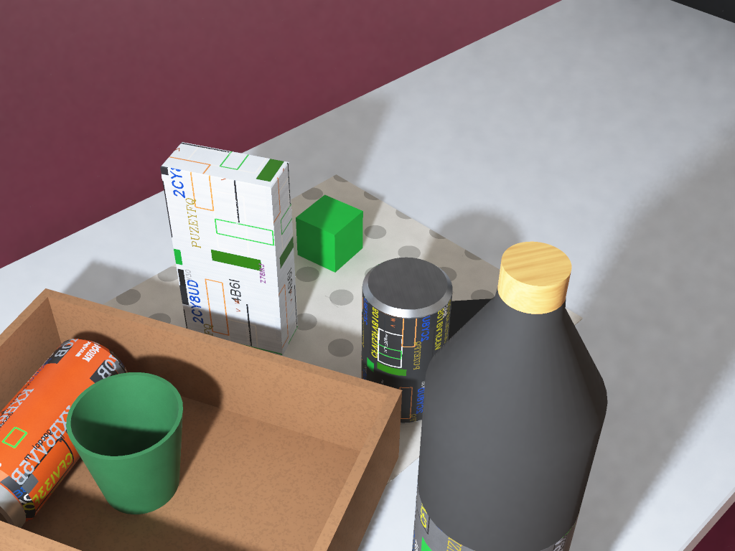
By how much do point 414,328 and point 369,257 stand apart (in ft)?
0.78

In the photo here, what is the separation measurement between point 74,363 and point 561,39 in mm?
829

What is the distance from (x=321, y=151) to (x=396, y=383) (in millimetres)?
404

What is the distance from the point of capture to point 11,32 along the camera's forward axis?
120.03 inches

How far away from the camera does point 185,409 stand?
0.73 m

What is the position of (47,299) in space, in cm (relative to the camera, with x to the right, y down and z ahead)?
(-25.2, 1.9, 72.6)

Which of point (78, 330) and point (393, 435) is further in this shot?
point (78, 330)

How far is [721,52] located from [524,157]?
38.9 centimetres

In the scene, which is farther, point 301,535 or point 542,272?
point 301,535

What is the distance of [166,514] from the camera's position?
2.161 ft

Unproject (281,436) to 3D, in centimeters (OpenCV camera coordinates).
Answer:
(-6.7, 12.5, 71.4)

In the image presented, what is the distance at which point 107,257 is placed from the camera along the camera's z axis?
88.3 centimetres

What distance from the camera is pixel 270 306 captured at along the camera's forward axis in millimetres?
749

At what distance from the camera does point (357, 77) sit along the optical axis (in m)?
2.84

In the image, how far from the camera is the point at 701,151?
1035mm

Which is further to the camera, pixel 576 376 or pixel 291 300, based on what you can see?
pixel 291 300

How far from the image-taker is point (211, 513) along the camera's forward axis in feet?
2.17

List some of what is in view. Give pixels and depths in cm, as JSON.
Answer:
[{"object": "box", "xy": [233, 245], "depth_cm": 71.8}, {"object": "bottle", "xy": [509, 418], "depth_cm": 41.1}]
